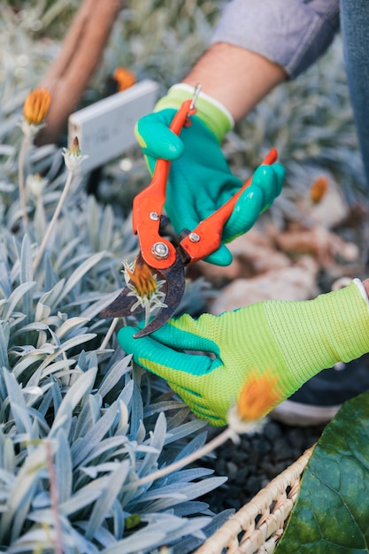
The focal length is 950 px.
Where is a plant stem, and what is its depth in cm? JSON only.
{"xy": [188, 458], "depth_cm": 60.7}
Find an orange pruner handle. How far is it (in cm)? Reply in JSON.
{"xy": [156, 203], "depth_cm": 75.3}
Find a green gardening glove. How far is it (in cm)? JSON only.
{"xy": [203, 167], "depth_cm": 85.1}
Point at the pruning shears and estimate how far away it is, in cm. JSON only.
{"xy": [161, 245], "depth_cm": 72.1}
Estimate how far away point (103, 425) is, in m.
0.667
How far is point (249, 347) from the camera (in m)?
0.712
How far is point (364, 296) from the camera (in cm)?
70.5
